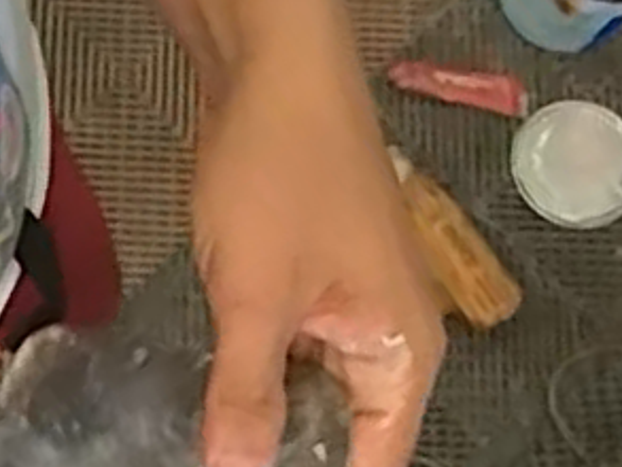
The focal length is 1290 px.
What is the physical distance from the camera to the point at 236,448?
38.2cm

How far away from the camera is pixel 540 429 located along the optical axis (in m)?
1.63

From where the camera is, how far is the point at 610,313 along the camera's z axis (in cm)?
165.5

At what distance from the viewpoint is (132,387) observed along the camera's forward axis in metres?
0.41

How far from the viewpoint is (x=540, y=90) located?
5.517 feet

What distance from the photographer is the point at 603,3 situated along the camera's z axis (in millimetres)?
1541

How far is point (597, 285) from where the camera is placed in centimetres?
166.5

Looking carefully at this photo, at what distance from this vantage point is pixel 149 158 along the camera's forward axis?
155.6 centimetres

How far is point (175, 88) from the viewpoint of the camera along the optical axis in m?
1.53
